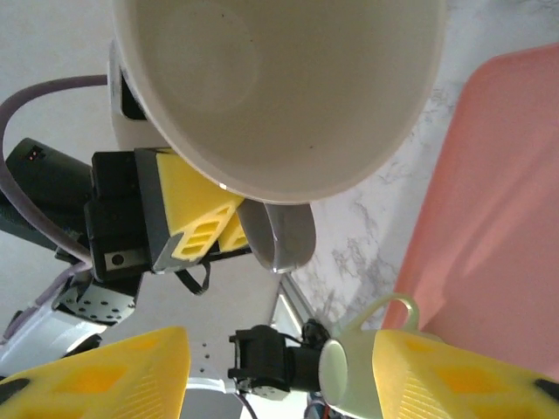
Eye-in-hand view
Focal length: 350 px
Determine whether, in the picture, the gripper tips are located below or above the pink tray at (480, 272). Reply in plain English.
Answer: In the picture, the gripper tips are below the pink tray at (480, 272).
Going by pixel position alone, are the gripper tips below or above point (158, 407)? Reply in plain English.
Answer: The gripper tips appear above point (158, 407) in the shot.
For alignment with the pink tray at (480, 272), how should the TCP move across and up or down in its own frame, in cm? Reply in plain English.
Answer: You'd move 17.3 centimetres right and 10.0 centimetres down.
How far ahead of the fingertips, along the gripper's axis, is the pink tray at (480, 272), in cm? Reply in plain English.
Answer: 18.1 centimetres from the fingertips.
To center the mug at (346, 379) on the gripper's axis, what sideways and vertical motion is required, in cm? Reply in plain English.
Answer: Go 5.3 centimetres right and 16.9 centimetres down.
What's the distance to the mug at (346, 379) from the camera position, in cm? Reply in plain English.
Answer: It's about 28.0 centimetres away.
